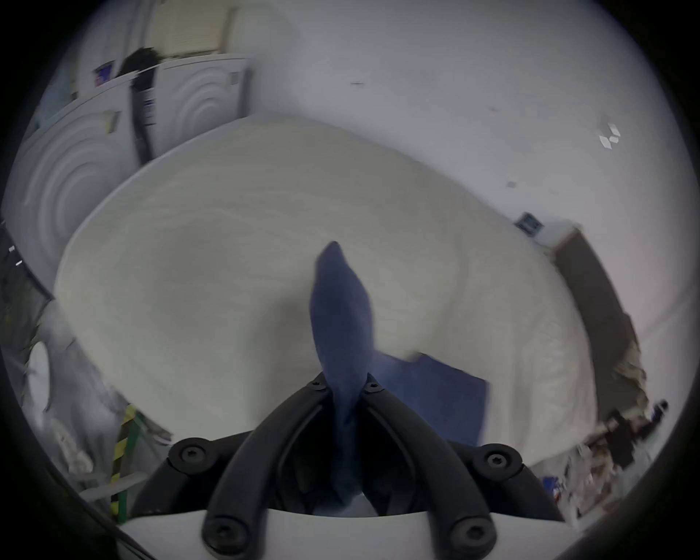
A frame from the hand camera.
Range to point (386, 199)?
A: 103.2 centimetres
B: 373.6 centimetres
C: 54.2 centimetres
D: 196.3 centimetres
C
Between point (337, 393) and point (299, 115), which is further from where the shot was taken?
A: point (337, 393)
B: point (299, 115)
B
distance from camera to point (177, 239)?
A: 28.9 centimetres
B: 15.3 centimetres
A
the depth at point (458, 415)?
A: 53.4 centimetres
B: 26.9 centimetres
B
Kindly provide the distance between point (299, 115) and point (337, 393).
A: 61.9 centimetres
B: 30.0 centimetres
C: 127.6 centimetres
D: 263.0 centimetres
C
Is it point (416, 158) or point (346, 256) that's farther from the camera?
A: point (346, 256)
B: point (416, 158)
B
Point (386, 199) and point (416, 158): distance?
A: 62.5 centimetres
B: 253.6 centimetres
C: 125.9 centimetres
A
